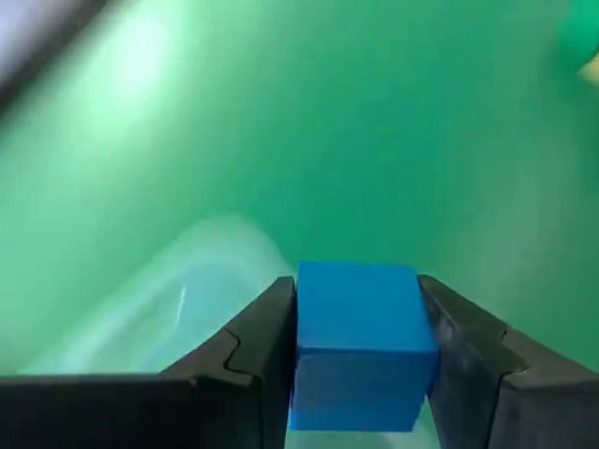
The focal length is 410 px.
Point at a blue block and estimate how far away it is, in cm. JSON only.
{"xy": [368, 351], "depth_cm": 8.4}
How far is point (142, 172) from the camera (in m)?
0.29
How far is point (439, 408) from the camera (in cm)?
8.4
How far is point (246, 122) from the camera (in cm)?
28.3
